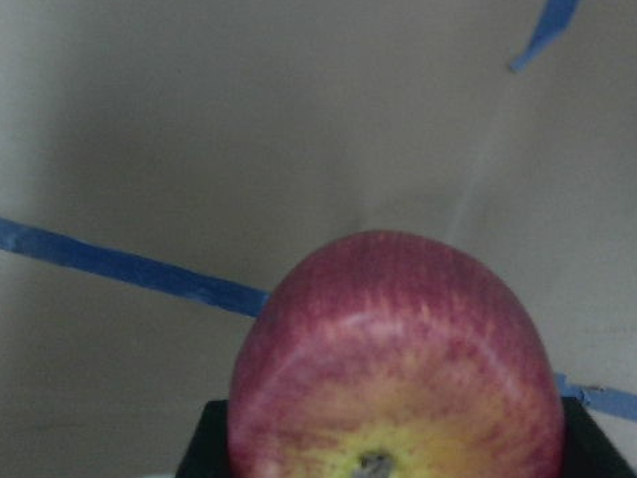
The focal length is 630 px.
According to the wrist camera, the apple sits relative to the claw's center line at 2.4 cm up.
